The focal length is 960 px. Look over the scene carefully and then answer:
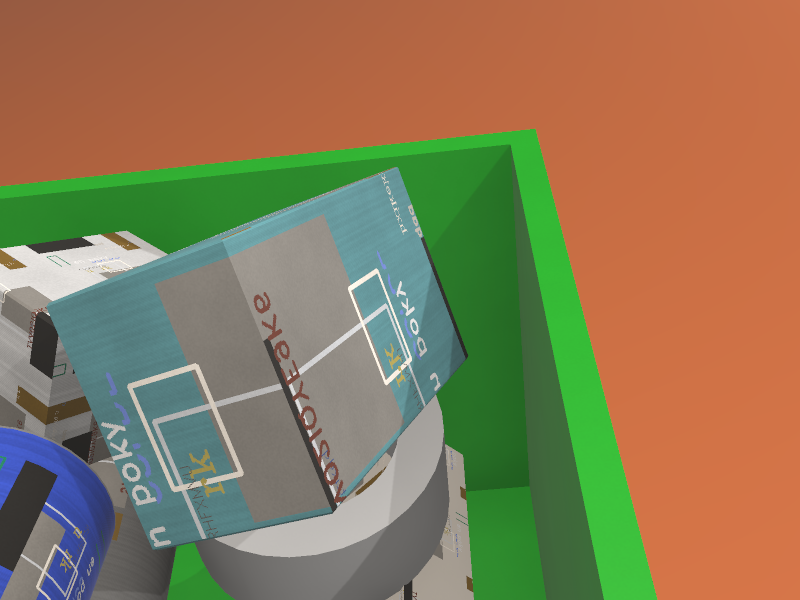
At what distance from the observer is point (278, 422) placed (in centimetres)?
26.5

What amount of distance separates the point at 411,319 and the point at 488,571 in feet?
0.681

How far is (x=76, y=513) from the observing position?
31.1 cm

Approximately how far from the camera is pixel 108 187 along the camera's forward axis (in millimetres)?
430

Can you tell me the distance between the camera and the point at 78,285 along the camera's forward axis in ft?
1.218

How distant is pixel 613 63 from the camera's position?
1.006 metres

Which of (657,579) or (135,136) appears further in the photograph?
(135,136)

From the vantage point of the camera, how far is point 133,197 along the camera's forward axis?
1.421 feet

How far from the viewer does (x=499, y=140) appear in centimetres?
42.1

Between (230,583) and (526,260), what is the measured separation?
175 mm

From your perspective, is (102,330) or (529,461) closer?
(102,330)

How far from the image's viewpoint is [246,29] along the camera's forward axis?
122.5cm

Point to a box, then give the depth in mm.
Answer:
(264, 361), 261 mm

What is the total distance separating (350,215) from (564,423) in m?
0.102

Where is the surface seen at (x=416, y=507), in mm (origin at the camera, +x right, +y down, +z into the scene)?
(6, 79, 364)

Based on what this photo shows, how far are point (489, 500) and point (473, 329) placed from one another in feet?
0.384

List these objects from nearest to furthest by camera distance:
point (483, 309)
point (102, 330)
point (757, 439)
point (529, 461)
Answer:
point (102, 330), point (483, 309), point (529, 461), point (757, 439)

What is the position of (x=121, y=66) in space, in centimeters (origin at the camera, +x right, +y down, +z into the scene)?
(-34.1, -28.6, 117.1)
